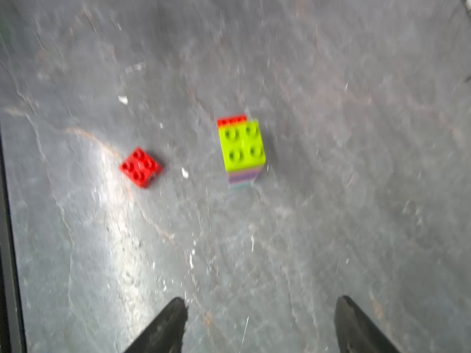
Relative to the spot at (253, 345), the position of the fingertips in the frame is higher.
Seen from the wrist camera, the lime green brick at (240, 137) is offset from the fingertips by 0.7 in left.
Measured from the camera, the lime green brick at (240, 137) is 6.8 in away.
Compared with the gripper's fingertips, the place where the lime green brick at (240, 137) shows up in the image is higher.
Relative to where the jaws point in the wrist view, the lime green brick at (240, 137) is 1.4 in up.
